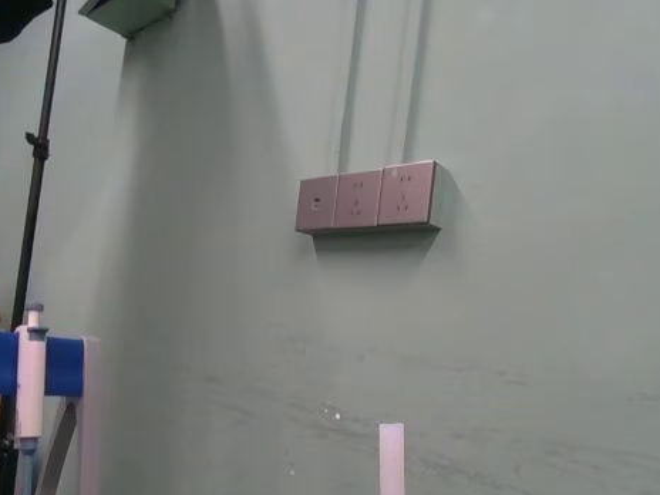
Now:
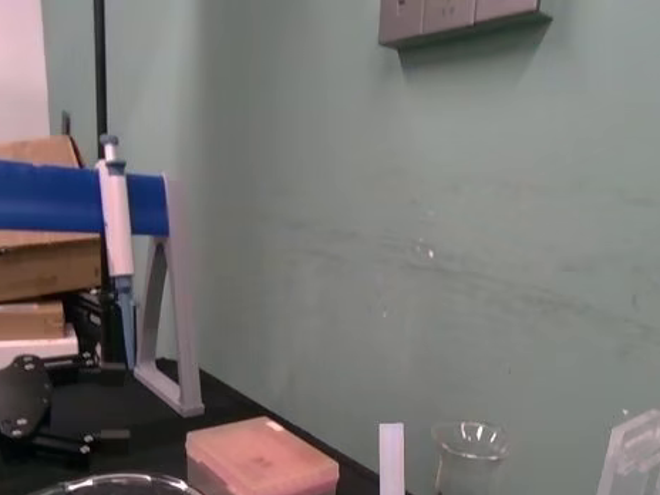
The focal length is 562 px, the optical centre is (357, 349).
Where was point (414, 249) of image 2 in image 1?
[322, 411]
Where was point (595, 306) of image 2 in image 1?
[484, 473]
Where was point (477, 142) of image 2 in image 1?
[379, 320]
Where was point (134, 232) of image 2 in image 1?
[47, 393]
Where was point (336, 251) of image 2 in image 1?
[247, 407]
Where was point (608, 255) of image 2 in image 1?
[492, 427]
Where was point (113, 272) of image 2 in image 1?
[19, 433]
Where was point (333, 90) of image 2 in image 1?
[253, 261]
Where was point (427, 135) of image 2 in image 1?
[336, 310]
